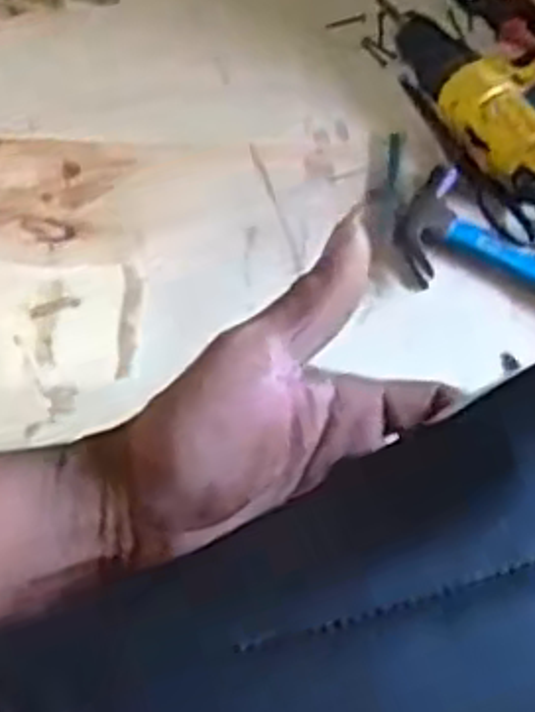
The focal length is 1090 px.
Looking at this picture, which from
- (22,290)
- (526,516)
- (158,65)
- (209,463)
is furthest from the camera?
(158,65)

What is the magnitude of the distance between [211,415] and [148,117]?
57.8 centimetres

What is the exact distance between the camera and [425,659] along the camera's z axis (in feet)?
0.983

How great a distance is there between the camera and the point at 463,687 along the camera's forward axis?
0.979 feet

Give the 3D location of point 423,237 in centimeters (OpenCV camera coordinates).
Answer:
(12.0, -9.2, 84.2)

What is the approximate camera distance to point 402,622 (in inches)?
11.89

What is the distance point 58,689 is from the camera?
301 mm

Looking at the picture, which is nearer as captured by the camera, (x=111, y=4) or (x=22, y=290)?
(x=22, y=290)

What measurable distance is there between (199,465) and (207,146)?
560 mm

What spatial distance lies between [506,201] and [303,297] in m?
0.542

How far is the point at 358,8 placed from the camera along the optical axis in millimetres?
957

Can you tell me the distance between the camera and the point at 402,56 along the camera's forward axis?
939 mm

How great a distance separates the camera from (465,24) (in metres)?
0.964

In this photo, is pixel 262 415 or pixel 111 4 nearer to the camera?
pixel 262 415

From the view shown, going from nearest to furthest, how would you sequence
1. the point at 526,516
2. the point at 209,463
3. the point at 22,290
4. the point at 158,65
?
the point at 526,516
the point at 209,463
the point at 22,290
the point at 158,65

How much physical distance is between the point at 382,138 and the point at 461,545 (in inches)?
24.98

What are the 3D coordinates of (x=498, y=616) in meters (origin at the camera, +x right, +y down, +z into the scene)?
(0.063, 0.071, 0.304)

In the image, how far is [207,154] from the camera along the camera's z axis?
87.2 centimetres

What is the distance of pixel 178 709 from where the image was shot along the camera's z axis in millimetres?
298

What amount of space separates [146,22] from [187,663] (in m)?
0.745

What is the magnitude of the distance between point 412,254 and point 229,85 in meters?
0.218

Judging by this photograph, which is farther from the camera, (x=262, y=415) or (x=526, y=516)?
(x=262, y=415)

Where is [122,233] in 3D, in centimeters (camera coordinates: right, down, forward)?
(-11.2, -9.6, 84.5)
